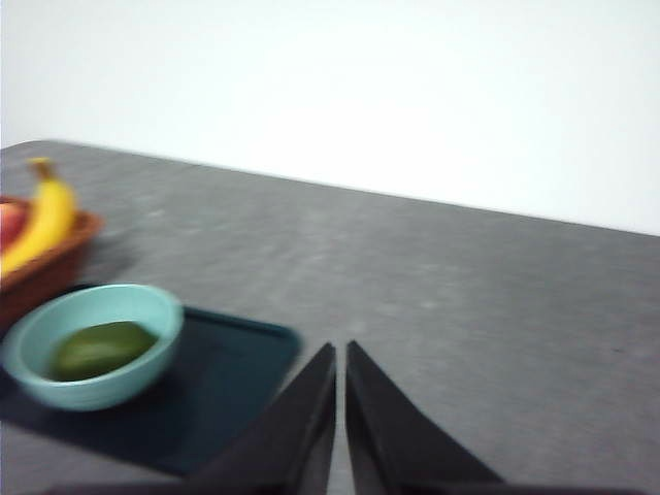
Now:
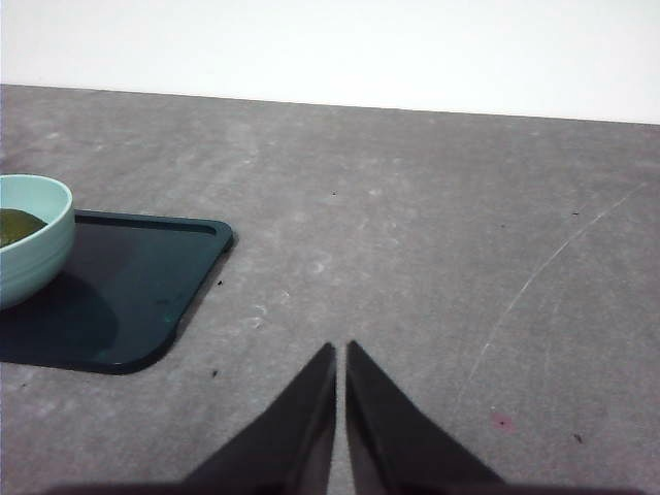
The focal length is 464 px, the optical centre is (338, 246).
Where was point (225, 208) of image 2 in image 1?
[294, 310]
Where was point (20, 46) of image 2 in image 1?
[132, 122]
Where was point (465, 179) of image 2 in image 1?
[516, 298]
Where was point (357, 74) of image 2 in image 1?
[423, 171]
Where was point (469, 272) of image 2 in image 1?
[508, 411]
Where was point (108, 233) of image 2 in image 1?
[196, 330]
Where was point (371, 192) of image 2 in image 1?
[426, 304]
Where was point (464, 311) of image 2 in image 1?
[498, 456]
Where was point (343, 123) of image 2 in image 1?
[407, 218]
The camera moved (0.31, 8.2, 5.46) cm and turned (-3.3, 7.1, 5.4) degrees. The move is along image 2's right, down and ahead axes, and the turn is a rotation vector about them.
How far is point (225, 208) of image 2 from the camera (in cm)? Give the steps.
In image 1: (294, 310)
Lens distortion: small
With the camera's turn undone = (294, 310) rotated by (3.3, -7.1, -5.4) degrees = (241, 291)
Parallax in y = 291 - 208 = 83 px
Pixels from centre = 291 - 246 = 45 px
Depth = (focal length * move down - pixels from centre * move ahead) / parallax = (464 * 8.2 - 45 * 5.46) / 83 = (3804.8 - 245.7) / 83 = 3559.1 / 83 = 42.9 cm
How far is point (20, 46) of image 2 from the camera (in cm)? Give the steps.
In image 1: (132, 122)
Lens distortion: small
With the camera's turn undone = (132, 122) rotated by (3.3, -7.1, -5.4) degrees = (41, 108)
Parallax in y = 108 - 46 = 62 px
Pixels from centre = 108 - 246 = -138 px
Depth = (focal length * move down - pixels from centre * move ahead) / parallax = (464 * 8.2 - (-138) * 5.46) / 62 = (3804.8 - (-753.48)) / 62 = 4558.28 / 62 = 73.5 cm
